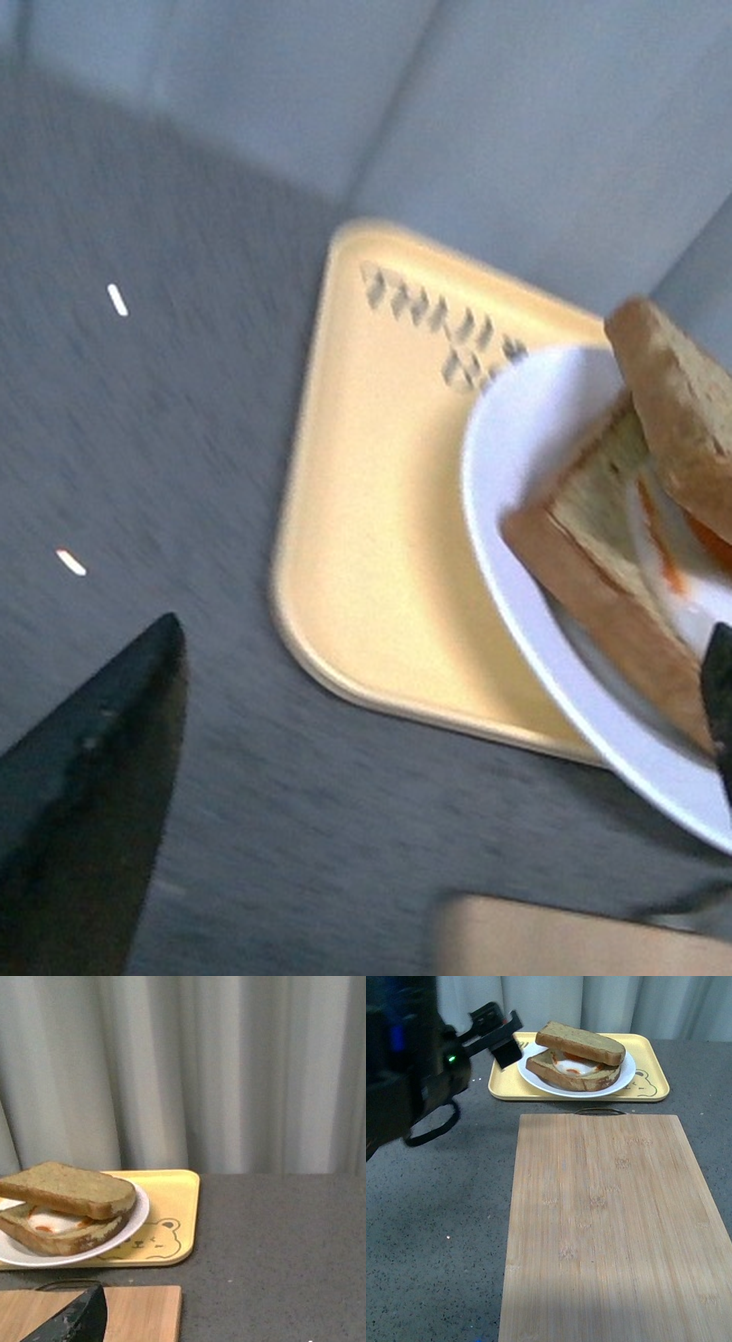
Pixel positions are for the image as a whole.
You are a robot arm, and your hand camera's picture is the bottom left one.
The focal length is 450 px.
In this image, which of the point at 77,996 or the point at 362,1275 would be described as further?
the point at 77,996

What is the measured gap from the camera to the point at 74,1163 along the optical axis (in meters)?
0.747

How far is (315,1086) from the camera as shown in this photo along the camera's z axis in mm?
668

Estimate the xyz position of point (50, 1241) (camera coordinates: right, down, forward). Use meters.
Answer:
(-0.146, 0.093, 0.512)

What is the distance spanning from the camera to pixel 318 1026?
2.075ft

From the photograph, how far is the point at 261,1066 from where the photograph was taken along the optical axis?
68.2 centimetres

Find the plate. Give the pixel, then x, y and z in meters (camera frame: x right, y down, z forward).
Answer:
[129, 1229], at (-0.063, 0.084, 0.537)

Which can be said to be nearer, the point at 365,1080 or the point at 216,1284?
the point at 216,1284

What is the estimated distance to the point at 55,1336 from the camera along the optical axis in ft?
0.265

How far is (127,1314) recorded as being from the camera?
1.444 ft

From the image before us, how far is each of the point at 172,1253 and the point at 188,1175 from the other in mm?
197

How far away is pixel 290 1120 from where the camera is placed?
0.710 meters

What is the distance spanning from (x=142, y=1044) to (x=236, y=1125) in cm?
18.3

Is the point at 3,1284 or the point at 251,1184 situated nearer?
the point at 3,1284

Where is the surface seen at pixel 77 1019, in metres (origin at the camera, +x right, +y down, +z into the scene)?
(-0.143, -0.191, 0.657)

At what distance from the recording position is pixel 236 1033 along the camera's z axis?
64.7 cm

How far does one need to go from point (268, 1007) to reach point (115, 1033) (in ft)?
0.742

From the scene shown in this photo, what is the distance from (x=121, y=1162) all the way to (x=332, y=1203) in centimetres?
36.3
